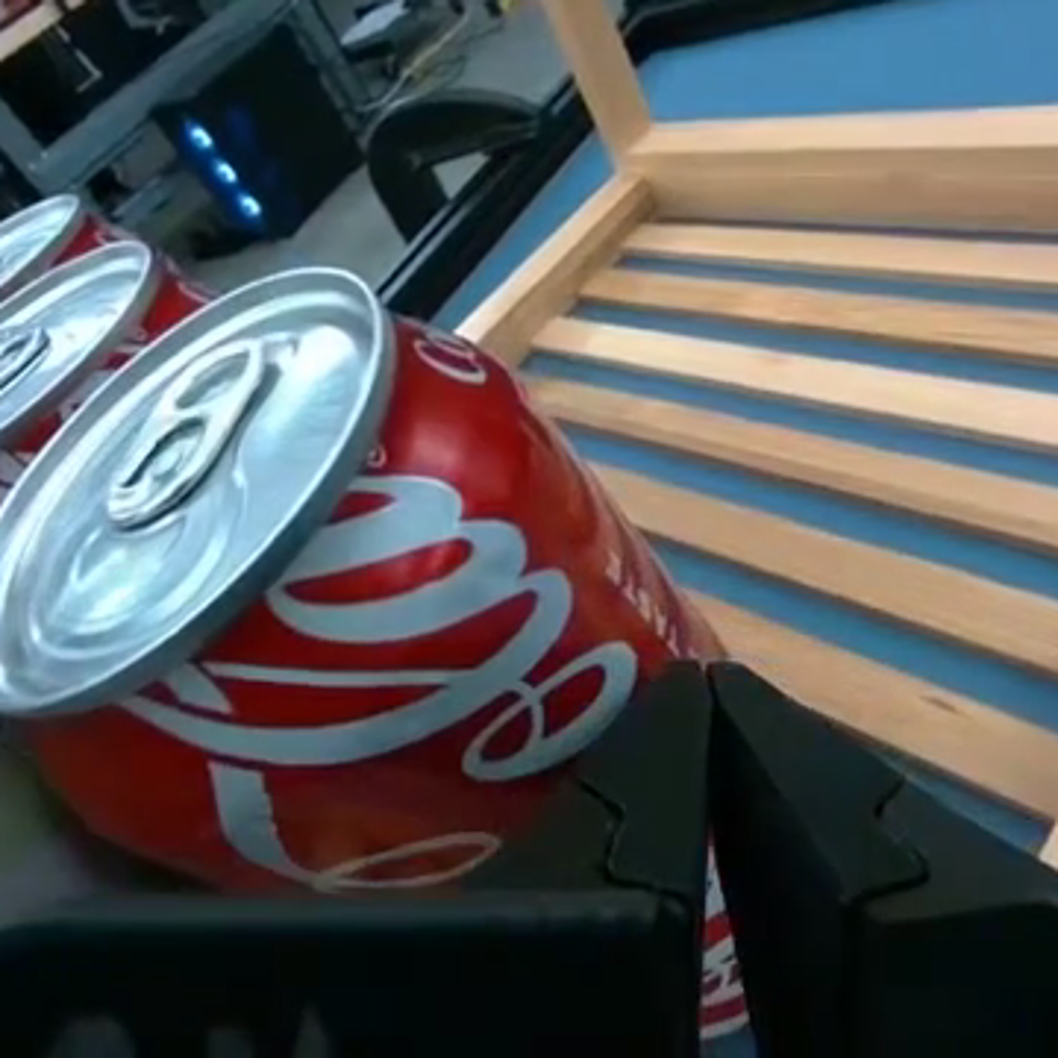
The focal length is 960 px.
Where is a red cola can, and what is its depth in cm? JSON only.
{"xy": [318, 603], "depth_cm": 8.6}
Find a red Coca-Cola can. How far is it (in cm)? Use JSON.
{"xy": [57, 230], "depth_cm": 18.0}
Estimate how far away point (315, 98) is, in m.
2.52
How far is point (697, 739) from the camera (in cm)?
8.3
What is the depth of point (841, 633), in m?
0.21
